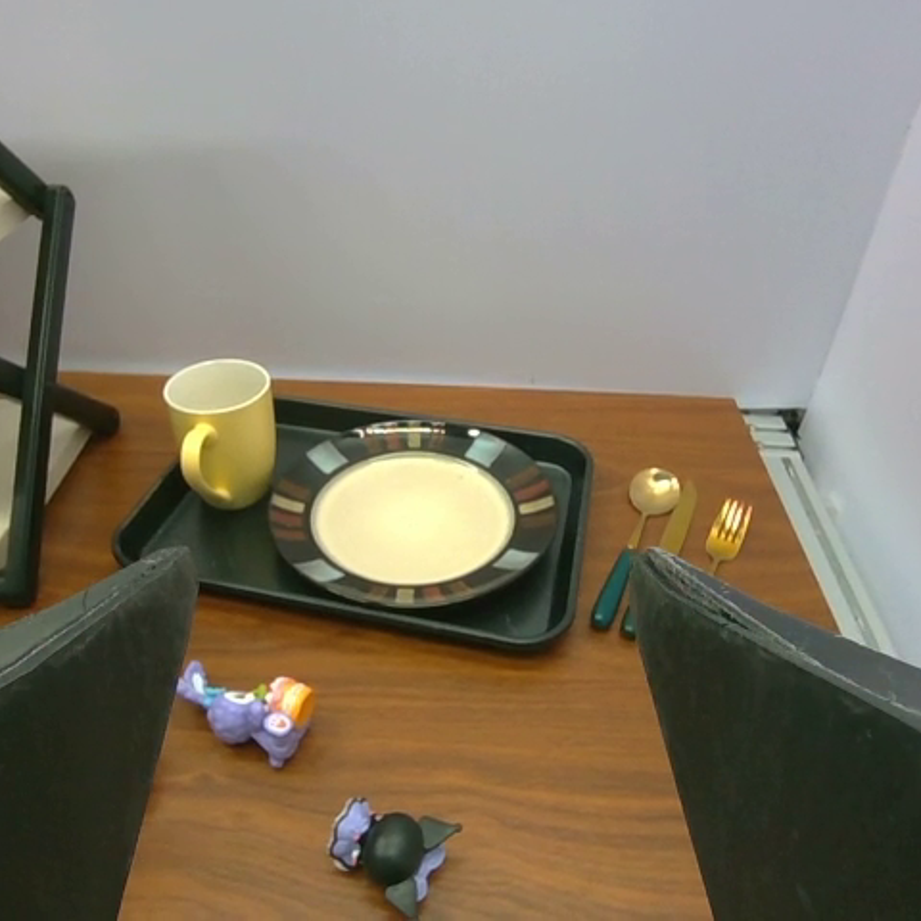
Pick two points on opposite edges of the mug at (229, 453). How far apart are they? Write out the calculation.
Physical span ≈ 11.7 cm
Opposite edges: (211, 362), (240, 507)
Span in pixels = sqrt((240 - 211)^2 + (507 - 362)^2) = 148 px
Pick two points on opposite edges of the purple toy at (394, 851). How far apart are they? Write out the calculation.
Physical span ≈ 5.4 cm
Opposite edges: (334, 821), (432, 870)
Span in pixels = sqrt((432 - 334)^2 + (870 - 821)^2) = 110 px
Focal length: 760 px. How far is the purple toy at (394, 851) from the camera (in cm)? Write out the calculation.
Distance from the camera = focal length * physical span / span in pixels = 760 * 5.4 / 110 = 37.3 cm
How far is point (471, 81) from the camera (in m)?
0.608
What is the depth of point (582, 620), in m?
0.523
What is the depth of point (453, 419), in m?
0.675
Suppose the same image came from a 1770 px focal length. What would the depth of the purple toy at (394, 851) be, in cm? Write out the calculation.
Distance from the camera = focal length * physical span / span in pixels = 1770 * 5.4 / 110 = 86.9 cm
